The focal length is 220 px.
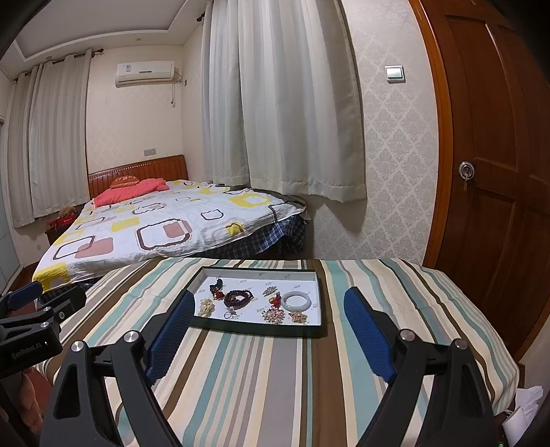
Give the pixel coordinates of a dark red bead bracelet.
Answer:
(238, 298)

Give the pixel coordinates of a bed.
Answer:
(163,227)

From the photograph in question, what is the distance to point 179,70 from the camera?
2.270 meters

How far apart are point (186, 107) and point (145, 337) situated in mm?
3071

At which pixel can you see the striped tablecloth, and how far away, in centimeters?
(267,381), 28.0 centimeters

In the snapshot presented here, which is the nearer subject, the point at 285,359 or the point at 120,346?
the point at 120,346

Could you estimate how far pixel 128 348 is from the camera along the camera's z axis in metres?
0.057

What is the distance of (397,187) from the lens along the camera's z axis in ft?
2.670

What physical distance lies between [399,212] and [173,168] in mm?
2741

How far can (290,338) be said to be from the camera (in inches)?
14.66

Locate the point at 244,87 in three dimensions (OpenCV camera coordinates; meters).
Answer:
(-0.193, -0.914, 1.210)

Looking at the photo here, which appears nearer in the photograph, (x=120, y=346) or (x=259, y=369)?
(x=120, y=346)

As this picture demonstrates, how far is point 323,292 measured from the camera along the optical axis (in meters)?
0.506

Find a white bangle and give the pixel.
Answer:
(296,301)

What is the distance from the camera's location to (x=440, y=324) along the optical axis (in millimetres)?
333

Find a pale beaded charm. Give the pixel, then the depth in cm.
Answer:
(206, 307), 45.0 cm

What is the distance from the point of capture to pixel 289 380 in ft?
0.919

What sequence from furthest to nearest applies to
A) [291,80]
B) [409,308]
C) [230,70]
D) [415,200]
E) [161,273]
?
1. [230,70]
2. [291,80]
3. [415,200]
4. [161,273]
5. [409,308]

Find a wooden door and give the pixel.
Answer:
(501, 171)

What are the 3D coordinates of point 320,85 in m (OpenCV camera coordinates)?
(0.216, -0.642, 0.824)

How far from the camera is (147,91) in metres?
2.126

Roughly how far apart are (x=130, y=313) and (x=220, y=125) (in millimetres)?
1529

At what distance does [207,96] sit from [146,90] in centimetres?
135.1
